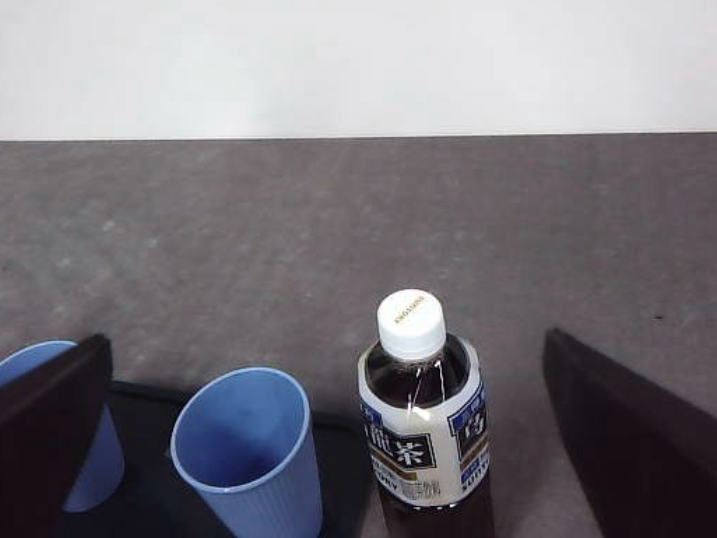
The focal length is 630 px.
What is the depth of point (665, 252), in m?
0.567
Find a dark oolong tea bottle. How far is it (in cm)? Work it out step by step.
Pixel: (424, 419)
Opposite edges: (362, 425), (487, 408)
Apparent size = √((487 - 362)² + (425 - 408)²) = 126 px
Real size ≈ 6.1 cm
Distance = focal length × real size / apparent size = 630 × 6.1 / 126 = 30.5 cm
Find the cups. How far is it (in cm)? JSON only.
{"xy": [250, 443], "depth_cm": 42.4}
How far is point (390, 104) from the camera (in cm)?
78.3
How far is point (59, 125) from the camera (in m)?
0.939
